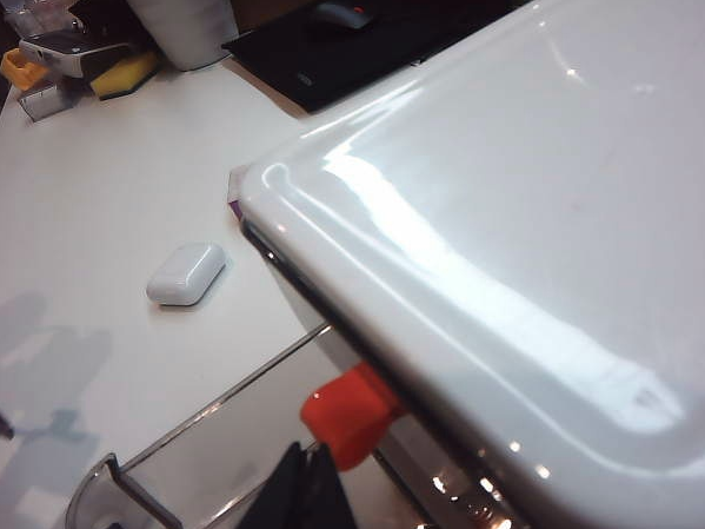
**Question:** How far does the spot at pixel (x=704, y=0) lie from the point of view of this shot?
(A) 13.9 cm
(B) 20.4 cm
**Answer:** A

**Question:** How far into the scene is the spot at pixel (x=437, y=67), counting from the camera?
(A) 33.8 cm
(B) 3.5 cm
(C) 15.9 cm
(D) 7.5 cm
**Answer:** C

**Question:** camera to the spot at pixel (x=647, y=290) distance pls
(A) 4.2 cm
(B) 7.5 cm
**Answer:** B

**Question:** farther from camera: the spot at pixel (x=53, y=418) or the spot at pixel (x=507, y=93)?
(A) the spot at pixel (x=53, y=418)
(B) the spot at pixel (x=507, y=93)
**Answer:** A

